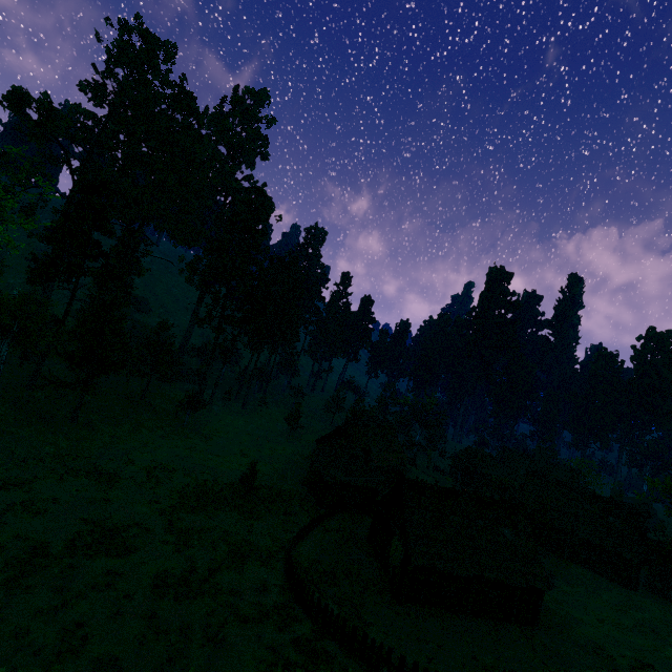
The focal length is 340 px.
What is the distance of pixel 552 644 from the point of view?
25297mm

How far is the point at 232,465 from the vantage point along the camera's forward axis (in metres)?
38.3

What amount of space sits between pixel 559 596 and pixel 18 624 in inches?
1639

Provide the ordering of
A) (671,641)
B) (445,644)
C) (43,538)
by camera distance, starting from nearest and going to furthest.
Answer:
(43,538) < (445,644) < (671,641)

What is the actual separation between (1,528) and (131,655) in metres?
12.1

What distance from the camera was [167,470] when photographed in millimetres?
32469

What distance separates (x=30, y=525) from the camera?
20.7 m

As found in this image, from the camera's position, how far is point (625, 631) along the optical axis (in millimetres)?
28000

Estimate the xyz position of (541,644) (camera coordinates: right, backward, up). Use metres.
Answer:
(15.24, -24.94, -22.87)

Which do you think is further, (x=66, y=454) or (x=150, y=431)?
(x=150, y=431)

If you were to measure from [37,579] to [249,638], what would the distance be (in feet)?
37.1

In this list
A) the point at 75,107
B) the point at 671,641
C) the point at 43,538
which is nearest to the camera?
the point at 43,538

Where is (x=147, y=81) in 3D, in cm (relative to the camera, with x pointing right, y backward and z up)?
(-2912, -5191, 3934)

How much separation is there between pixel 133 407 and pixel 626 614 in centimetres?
5613

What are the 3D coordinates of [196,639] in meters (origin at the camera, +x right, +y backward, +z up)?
(-6.53, -15.77, -14.27)

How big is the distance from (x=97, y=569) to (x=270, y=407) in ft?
166

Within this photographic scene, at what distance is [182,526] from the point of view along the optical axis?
24.8 metres

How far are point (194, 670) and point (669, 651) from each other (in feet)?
113

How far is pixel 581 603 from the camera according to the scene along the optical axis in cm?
3231

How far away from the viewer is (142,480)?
2966 cm

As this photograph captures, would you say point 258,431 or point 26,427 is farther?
point 258,431

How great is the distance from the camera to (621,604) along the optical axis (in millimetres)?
32000

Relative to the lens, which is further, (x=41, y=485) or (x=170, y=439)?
(x=170, y=439)
